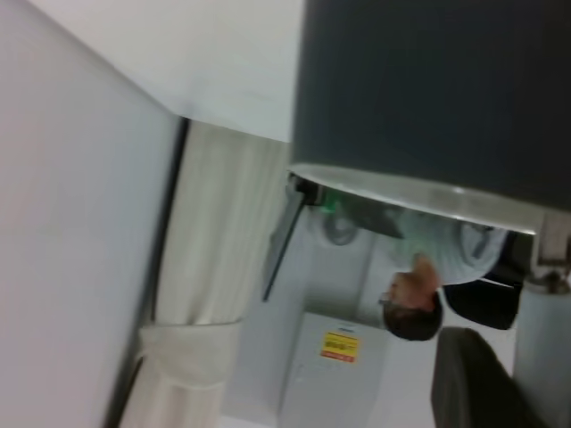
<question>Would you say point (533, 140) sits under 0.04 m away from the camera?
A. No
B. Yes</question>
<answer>A</answer>
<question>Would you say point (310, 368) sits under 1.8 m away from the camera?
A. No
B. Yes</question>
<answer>A</answer>
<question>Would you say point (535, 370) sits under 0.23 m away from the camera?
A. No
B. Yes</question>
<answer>B</answer>
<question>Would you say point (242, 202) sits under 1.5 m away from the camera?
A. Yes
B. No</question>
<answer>A</answer>
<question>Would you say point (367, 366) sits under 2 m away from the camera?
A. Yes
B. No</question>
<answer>B</answer>
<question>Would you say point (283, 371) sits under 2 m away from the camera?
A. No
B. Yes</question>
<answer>A</answer>
